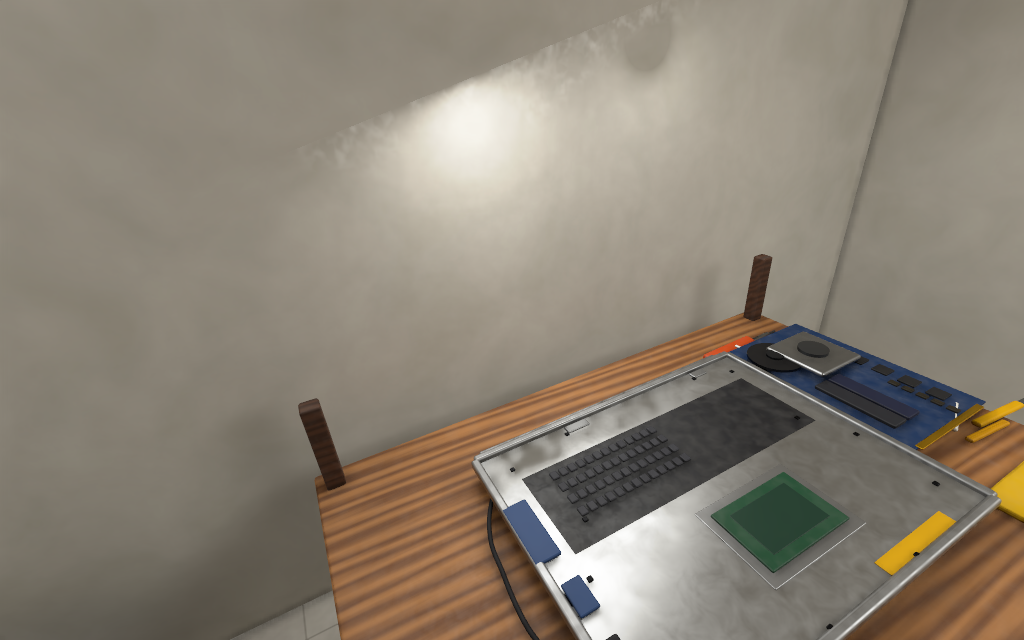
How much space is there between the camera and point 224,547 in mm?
1566

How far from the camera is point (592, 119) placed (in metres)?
1.580

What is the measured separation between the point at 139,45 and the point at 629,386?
1668 millimetres

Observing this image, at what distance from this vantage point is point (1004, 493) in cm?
116.3

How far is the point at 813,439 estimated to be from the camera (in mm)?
1320

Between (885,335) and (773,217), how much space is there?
1.045m

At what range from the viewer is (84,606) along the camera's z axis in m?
1.423

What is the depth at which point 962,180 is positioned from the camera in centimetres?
209.0

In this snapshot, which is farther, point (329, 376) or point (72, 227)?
point (329, 376)

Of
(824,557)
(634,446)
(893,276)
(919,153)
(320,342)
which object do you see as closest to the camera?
(824,557)

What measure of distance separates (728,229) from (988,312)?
4.197 feet

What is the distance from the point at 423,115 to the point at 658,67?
88.4cm

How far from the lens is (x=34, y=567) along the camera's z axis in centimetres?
131.3

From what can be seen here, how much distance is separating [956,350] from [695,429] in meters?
1.895

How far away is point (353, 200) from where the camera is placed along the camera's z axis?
1.326m

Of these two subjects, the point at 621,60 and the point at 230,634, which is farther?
the point at 230,634

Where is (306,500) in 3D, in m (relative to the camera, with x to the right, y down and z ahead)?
(-0.739, 0.649, 1.644)

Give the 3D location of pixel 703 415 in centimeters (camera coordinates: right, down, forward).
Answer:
(60.5, 30.2, 144.5)

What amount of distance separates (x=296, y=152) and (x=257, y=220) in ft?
0.693

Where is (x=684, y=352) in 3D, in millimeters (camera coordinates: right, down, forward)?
(707, 133, 1874)

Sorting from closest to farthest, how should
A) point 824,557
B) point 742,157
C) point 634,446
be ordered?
point 824,557, point 634,446, point 742,157

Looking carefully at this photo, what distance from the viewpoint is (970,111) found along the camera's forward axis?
200.4cm

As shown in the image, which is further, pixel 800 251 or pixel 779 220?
pixel 800 251
